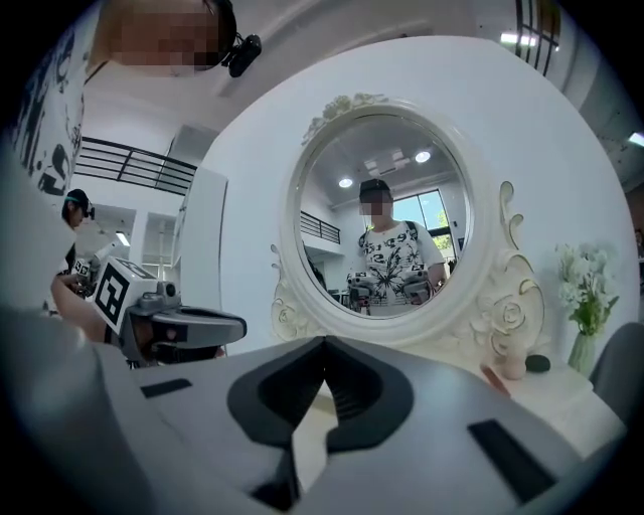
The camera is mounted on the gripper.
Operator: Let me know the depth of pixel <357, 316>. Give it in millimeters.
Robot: 307 millimetres
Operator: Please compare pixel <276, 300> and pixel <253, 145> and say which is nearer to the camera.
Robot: pixel <276, 300>
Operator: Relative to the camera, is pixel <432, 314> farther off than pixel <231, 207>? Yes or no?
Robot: no
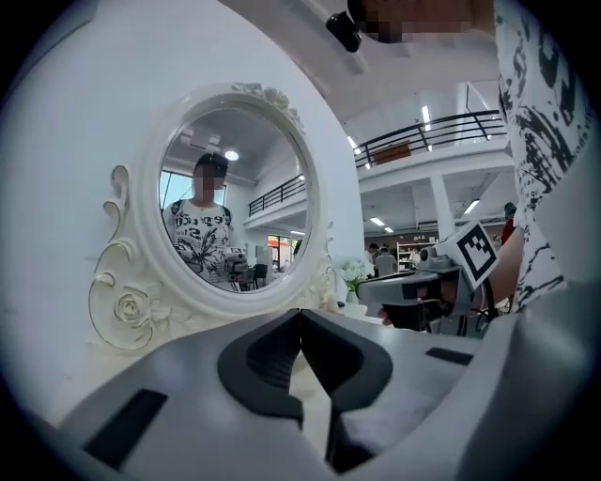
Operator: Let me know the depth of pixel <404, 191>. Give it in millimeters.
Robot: 2651 millimetres
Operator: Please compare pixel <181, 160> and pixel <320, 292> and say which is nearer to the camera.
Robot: pixel <181, 160>
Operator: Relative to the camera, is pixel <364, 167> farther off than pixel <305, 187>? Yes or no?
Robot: yes
